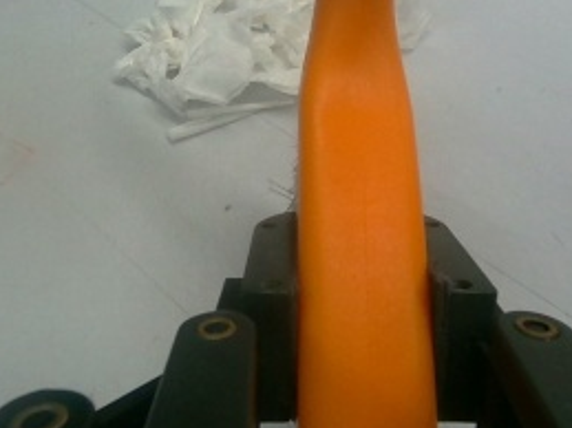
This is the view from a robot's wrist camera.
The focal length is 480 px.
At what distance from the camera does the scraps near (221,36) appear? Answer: 22.7 cm
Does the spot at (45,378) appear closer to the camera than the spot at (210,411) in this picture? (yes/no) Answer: no
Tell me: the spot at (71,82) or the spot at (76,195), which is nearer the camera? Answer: the spot at (76,195)
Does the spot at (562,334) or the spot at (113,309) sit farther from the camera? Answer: the spot at (113,309)
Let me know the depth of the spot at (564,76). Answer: 22.9 cm
